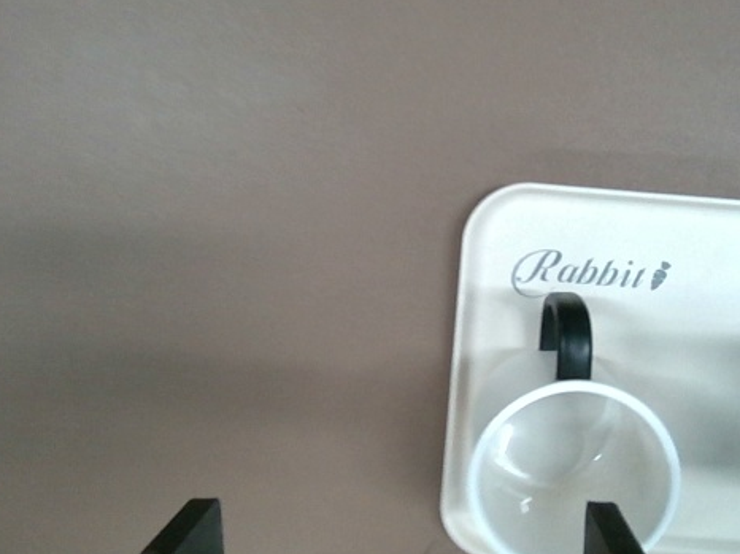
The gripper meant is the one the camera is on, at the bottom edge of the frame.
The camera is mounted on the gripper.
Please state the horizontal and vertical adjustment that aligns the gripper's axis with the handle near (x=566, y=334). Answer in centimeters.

You'd move 6.6 cm right and 3.8 cm up.

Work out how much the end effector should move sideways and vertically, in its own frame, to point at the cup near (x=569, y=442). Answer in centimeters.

Go 8.4 cm right and 3.6 cm down.

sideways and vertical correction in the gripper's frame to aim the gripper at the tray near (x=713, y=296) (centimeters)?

Shift 16.2 cm right and 5.0 cm up.

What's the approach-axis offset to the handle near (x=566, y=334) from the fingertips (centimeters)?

11.4 cm along the approach axis.

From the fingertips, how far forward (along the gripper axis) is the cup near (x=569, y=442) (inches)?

Approximately 7.5 in.

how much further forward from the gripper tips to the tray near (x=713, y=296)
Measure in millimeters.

184 mm or so.

